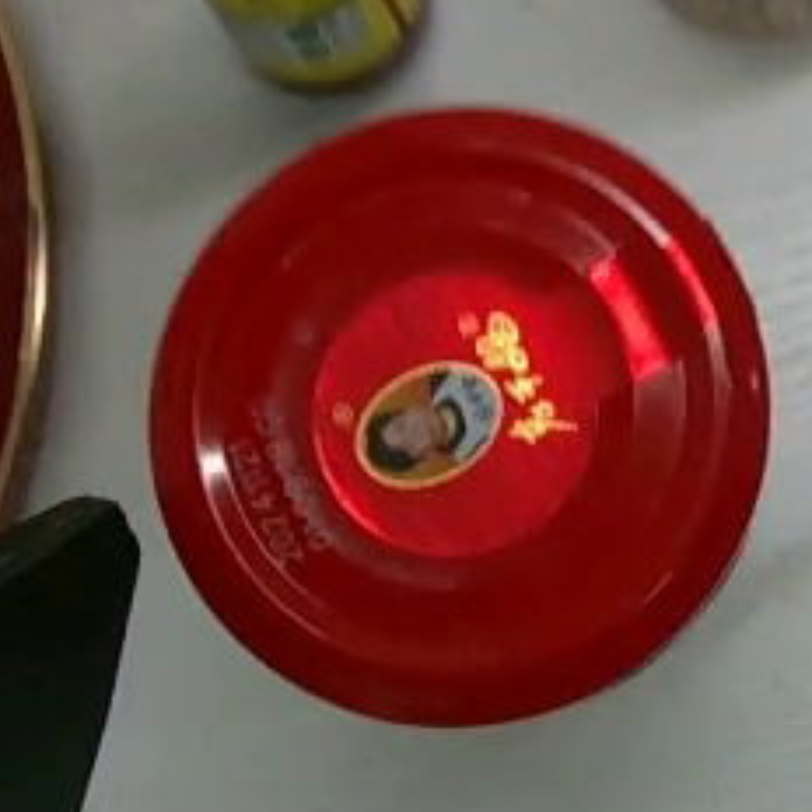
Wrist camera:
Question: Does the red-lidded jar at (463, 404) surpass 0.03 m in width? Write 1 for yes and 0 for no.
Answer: 1

